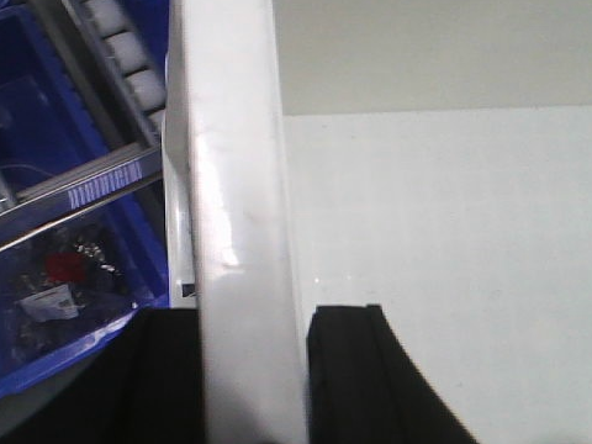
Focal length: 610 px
Q: What is the Euclidean distance between the surface at (349, 371) and the surface at (392, 390)? (Unit: m) Return JSON.
A: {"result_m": 0.006}
Q: The surface at (424, 94) closer than the surface at (349, 371)? Return JSON.
A: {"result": false}
Q: The surface at (392, 390) is how far from the camera? (Unit: m) Return JSON.
A: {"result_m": 0.087}
Q: delta depth the surface at (477, 69) vs the surface at (226, 125)? (Unit: m) Return JSON.
A: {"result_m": 0.195}
Q: What distance is the surface at (195, 320) from the camera at? (Unit: m) Return JSON.
A: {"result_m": 0.098}
Q: what's the real distance the surface at (424, 94) to the surface at (226, 125)
(Unit: m) Return JSON.
A: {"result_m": 0.237}
Q: Find the distance between the surface at (228, 48) and the camera. (Unit: m) Return JSON.
A: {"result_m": 0.105}
